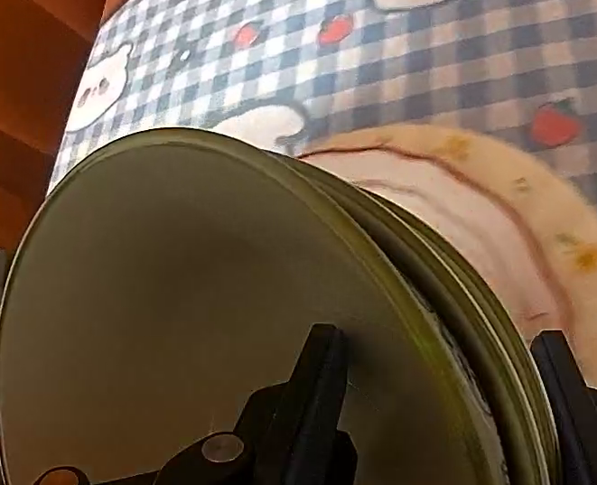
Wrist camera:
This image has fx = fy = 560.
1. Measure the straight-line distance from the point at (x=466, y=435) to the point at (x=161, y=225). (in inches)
3.1
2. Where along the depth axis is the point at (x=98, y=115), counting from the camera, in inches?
18.0
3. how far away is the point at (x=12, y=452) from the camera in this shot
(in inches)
4.9
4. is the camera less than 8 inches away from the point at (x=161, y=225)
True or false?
True
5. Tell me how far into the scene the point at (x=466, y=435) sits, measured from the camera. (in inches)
2.8
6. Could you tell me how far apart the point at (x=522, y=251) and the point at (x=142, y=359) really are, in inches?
4.6
